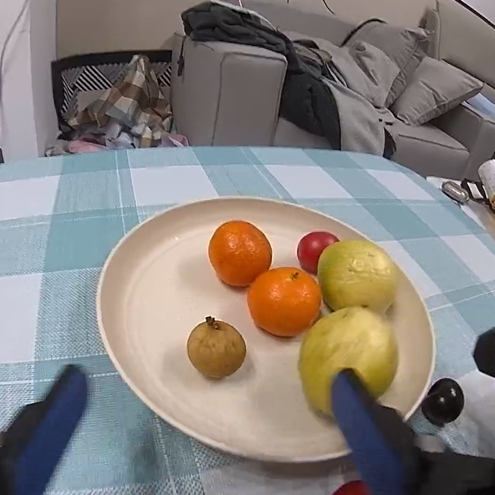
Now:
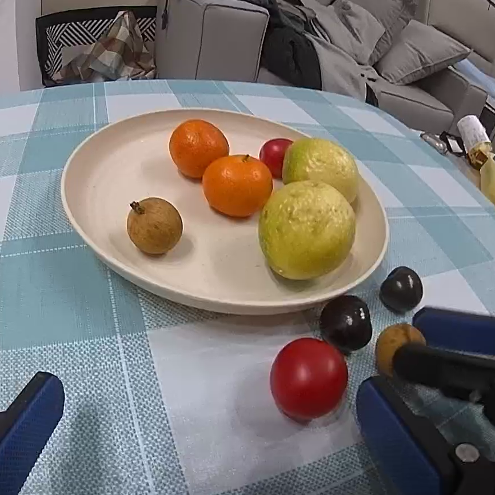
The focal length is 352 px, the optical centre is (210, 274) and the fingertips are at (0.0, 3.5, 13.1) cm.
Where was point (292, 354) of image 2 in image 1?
out of view
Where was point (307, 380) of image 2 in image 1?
out of view
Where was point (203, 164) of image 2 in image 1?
[248, 277]
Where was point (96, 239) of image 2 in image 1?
[139, 376]
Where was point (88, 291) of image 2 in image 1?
[135, 436]
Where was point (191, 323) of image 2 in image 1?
[244, 471]
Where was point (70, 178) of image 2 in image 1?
[106, 289]
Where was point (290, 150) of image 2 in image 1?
[329, 250]
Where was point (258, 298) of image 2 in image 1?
[310, 450]
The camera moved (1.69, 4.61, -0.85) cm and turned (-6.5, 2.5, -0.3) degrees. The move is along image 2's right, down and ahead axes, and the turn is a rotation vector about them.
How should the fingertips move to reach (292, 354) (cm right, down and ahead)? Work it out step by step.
In image 1: out of view, so can't triangulate
Depth by eye ≈ 13.0 cm
Right of the camera ≈ 3.1 cm
Down from the camera ≈ 3.1 cm
Offset = (right, down, depth) − fingertips = (3.1, 3.1, 13.0) − (0.0, 3.5, 13.1) = (3.1, -0.4, -0.1) cm
Would the fingertips close on that exact spot? maybe
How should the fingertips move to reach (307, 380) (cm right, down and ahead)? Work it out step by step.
In image 1: out of view, so can't triangulate
Depth by eye ≈ 12.2 cm
Right of the camera ≈ 3.6 cm
Down from the camera ≈ 3.9 cm
Offset = (right, down, depth) − fingertips = (3.6, 3.9, 12.2) − (0.0, 3.5, 13.1) = (3.6, 0.4, -0.9) cm
Would the fingertips close on that exact spot? maybe
